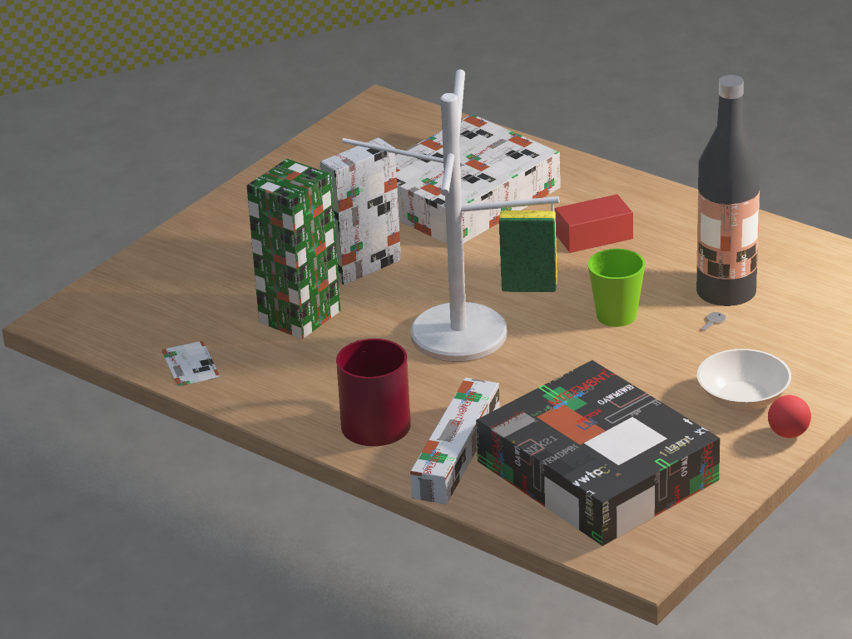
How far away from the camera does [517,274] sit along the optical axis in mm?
3287

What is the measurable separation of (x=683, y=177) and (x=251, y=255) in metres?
1.901

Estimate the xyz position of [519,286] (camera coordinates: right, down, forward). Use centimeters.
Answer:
(11.4, -4.0, 329.6)

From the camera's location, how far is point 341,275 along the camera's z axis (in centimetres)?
347.6

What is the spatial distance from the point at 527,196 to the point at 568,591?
86.4 cm

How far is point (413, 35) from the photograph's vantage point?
19.195ft

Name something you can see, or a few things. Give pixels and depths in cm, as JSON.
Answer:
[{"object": "bowl", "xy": [744, 378], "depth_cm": 325.7}, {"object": "box", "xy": [453, 442], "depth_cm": 311.5}]

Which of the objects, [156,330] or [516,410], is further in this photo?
[156,330]

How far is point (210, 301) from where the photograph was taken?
3462mm

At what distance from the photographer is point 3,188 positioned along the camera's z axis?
211.46 inches

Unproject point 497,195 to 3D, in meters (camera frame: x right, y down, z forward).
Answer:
(0.094, -0.163, 3.569)

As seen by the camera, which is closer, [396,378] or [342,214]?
[396,378]

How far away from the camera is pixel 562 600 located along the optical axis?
13.858 feet

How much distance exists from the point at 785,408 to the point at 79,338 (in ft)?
2.950

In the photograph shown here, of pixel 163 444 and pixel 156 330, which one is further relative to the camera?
pixel 163 444

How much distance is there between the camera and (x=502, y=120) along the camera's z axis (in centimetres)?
551.9

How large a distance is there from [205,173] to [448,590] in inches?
55.98

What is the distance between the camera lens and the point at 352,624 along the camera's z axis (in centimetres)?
419.6
